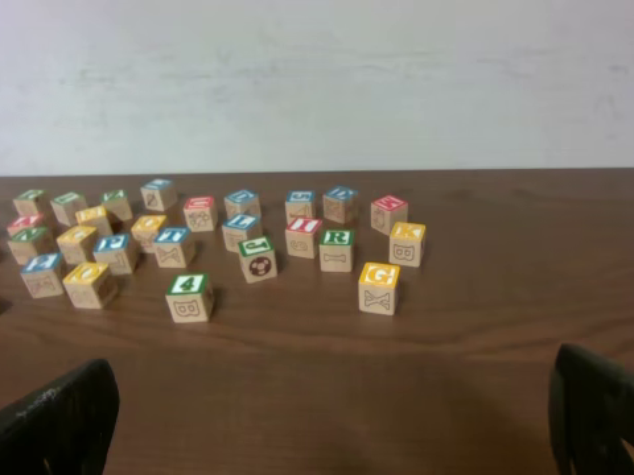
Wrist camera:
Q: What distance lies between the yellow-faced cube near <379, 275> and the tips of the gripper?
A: 261 mm.
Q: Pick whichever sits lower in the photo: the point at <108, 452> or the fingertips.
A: The point at <108, 452>.
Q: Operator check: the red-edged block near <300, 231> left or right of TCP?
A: Left.
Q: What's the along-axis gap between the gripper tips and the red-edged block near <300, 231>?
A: 313 mm.
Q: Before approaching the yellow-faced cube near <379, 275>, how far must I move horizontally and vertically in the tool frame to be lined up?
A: Right by 44 mm, down by 105 mm.
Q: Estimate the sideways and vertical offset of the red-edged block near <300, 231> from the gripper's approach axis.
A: Left by 26 mm, down by 100 mm.
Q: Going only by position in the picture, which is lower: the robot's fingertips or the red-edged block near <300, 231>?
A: The robot's fingertips.
